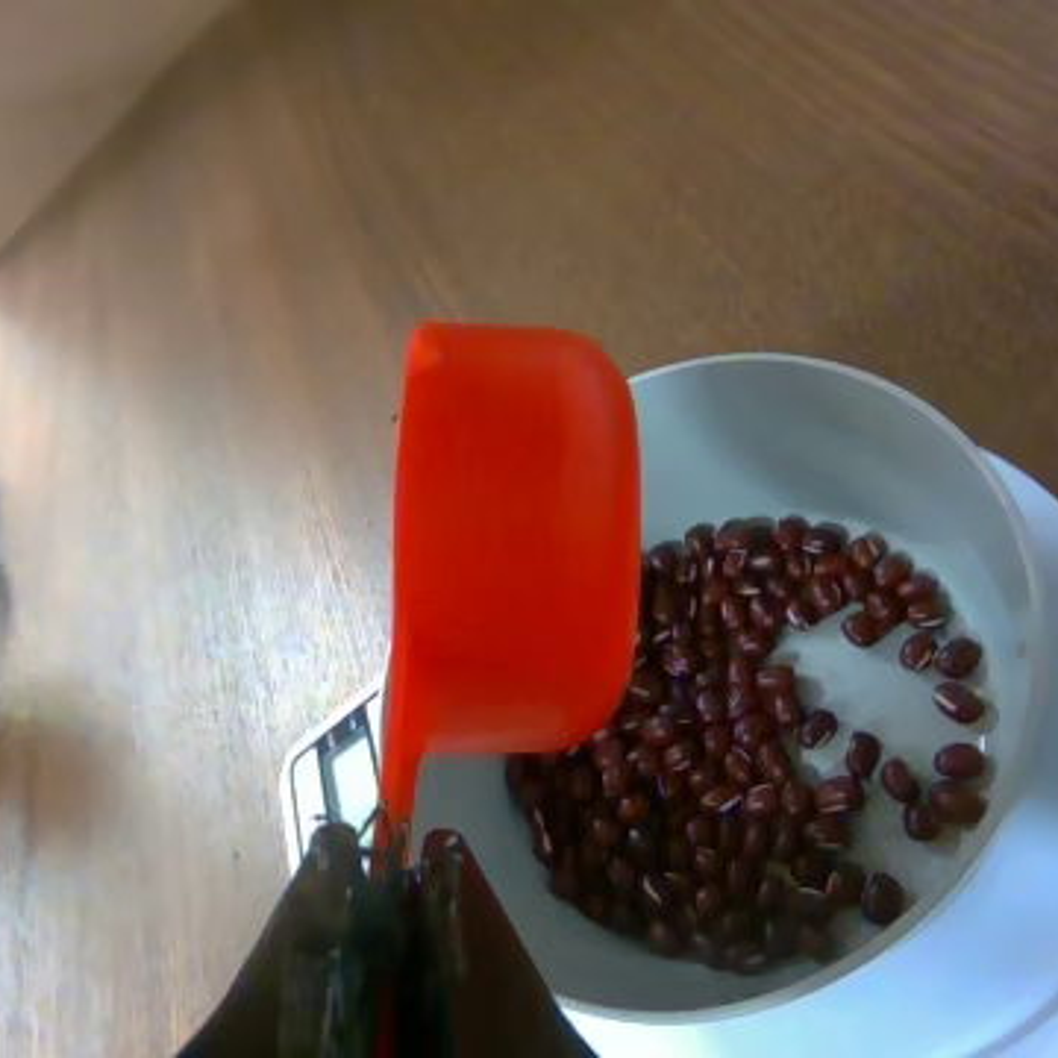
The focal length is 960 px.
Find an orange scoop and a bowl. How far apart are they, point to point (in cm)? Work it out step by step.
Orange scoop: pixel (515, 459), depth ≈ 10.0 cm
Bowl: pixel (783, 436), depth ≈ 18.5 cm
Gap across the image ≈ 6.3 cm
Depth gap = 18.5 - 10.0 = 8.5 cm
Straight-line distance = √(gap across the image² + depth gap²) = √(6.3² + 8.5²) = 10.6 cm
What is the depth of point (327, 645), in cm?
35.1
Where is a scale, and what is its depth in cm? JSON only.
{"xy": [1033, 971], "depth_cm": 15.0}
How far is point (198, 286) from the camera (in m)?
0.58
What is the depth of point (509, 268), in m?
0.39
